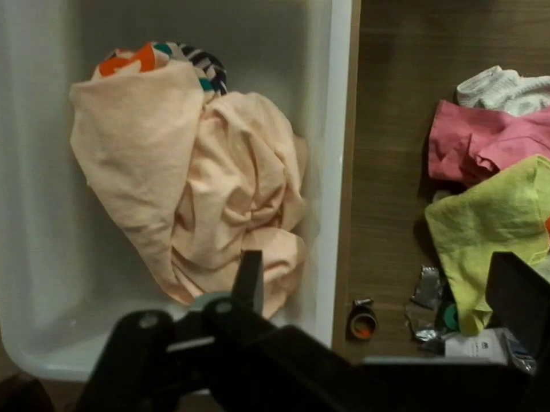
Work out how far pixel (505, 48) is from the camera's viewpoint. Report lengths in meters. -> Close to 0.621 m.
If you stretched a string from pixel (383, 139) straight to the pink cloth at (548, 143), how long would it be? Report lengths in meters. -> It's about 0.233 m.
Next, the distance between pixel (403, 114) and pixel (505, 48). Report lengths in meters. -> roughly 0.177 m
What's the as-the-crow-flies distance from pixel (328, 370) to the yellow cloth at (491, 212)? Report lengths in meters. -> That's roughly 0.590 m.
Are the camera and the pink cloth at (548, 143) separated by more than 1 m? (yes/no) -> No.
